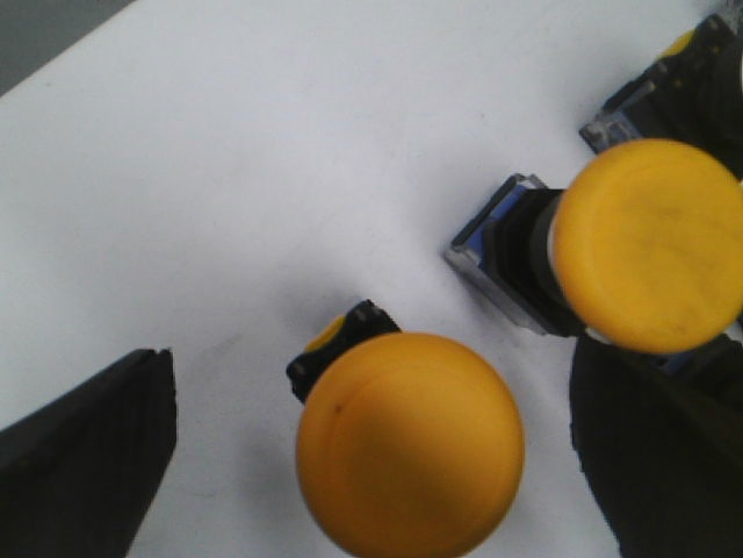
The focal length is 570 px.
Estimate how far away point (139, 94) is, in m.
0.165
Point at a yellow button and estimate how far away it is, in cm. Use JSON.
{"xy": [411, 436], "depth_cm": 9.2}
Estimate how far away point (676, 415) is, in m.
0.083
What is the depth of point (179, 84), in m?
0.166
